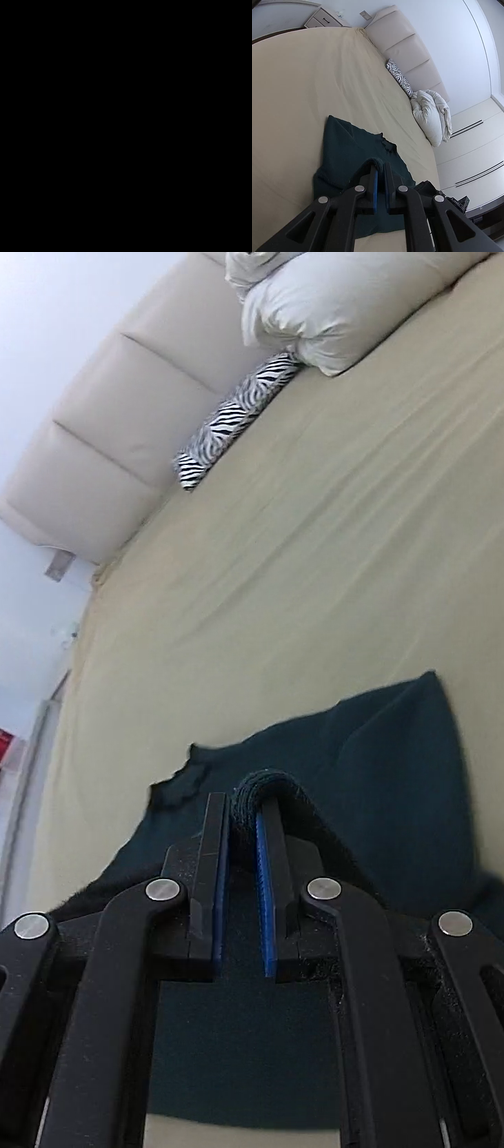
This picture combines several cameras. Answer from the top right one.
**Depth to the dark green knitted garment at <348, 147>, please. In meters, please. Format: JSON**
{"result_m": 0.280}

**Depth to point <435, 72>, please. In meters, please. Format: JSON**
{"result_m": 1.704}

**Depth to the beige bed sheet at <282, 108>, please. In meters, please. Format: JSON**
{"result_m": 0.172}

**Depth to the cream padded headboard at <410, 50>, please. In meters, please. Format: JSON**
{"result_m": 1.497}

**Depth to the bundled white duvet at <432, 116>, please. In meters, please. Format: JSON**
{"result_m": 1.241}

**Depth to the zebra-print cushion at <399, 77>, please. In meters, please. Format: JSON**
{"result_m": 1.475}

